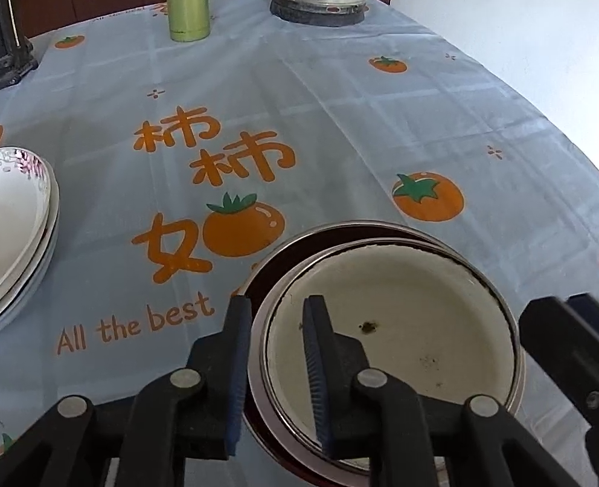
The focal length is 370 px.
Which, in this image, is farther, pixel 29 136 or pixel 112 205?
pixel 29 136

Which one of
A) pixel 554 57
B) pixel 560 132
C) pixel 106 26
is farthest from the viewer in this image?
pixel 554 57

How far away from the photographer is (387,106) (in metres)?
0.36

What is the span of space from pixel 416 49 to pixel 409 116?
0.652 feet

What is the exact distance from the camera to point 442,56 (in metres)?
0.46

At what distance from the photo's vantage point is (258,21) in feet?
1.62

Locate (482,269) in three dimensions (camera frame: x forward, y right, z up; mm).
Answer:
(244, 131, -21)

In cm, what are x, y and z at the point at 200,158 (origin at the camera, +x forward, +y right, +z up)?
(29.6, -8.2, 7.0)

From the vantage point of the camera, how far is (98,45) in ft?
1.46

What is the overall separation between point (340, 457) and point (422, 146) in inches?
12.07

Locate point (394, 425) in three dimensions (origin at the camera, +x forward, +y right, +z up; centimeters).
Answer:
(6.6, 1.9, -3.7)

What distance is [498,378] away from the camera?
12.9 cm

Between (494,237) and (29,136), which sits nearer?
(494,237)

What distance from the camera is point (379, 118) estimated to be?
34.6cm

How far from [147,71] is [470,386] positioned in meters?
0.45

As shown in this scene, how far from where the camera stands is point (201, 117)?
32.9 cm

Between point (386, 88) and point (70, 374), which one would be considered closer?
point (70, 374)

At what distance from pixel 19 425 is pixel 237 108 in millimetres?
324

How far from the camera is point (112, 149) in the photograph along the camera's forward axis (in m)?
0.30

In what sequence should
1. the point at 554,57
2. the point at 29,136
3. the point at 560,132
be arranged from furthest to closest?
the point at 554,57 > the point at 560,132 > the point at 29,136

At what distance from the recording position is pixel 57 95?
354 millimetres

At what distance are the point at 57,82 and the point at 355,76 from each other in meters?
0.38

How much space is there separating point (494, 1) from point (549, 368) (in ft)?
6.56
